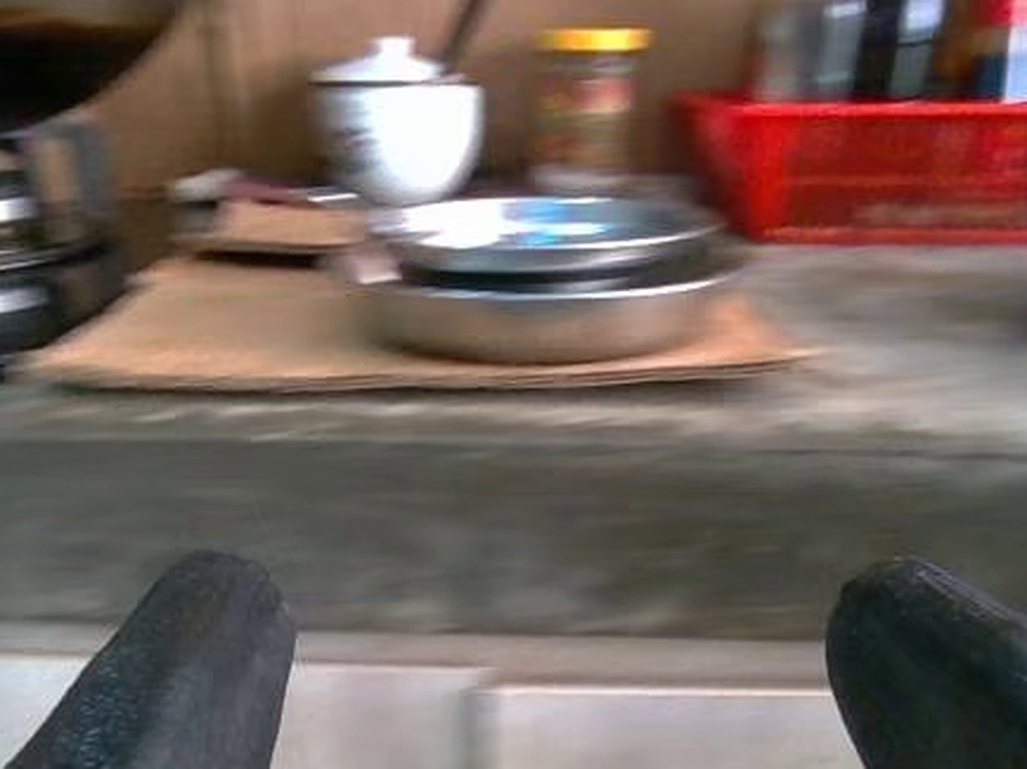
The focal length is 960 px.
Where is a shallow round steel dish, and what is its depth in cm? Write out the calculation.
Position in the image: (654, 311)
Endpoints: (366, 310), (711, 303)
Span in the image = sqrt((711 - 366)^2 + (310 - 303)^2) = 345 px
Actual span ≈ 12.3 cm
Distance from the camera = focal length * actual span / span in the image = 960 * 12.3 / 345 = 34.2 cm
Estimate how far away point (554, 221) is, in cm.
42.6
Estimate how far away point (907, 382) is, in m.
0.34
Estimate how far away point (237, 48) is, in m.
0.76
